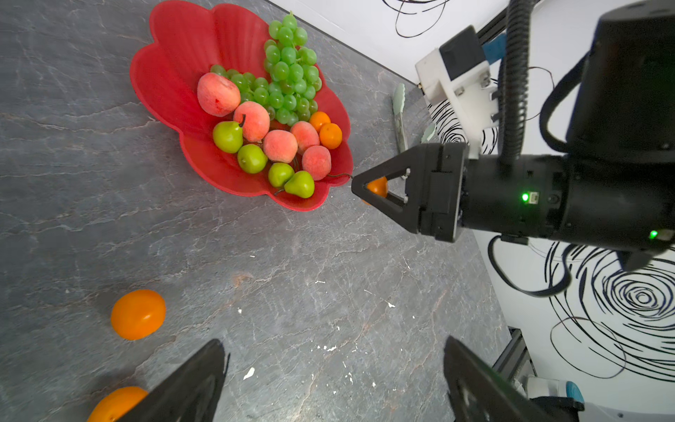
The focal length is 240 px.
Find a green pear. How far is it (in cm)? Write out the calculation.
Position in the image: (299, 186)
Edge pixels: (292, 177), (311, 195)
Size in pixels = √((311 - 292)² + (195 - 177)²) = 26 px
True size ≈ 3.0 cm
Depth = focal length × true size / size in pixels = 240 × 3.0 / 26 = 27.7 cm
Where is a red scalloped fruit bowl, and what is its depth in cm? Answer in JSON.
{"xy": [200, 37], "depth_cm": 26.7}
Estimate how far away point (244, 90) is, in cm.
29.1
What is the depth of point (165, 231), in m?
0.218
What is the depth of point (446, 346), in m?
0.092
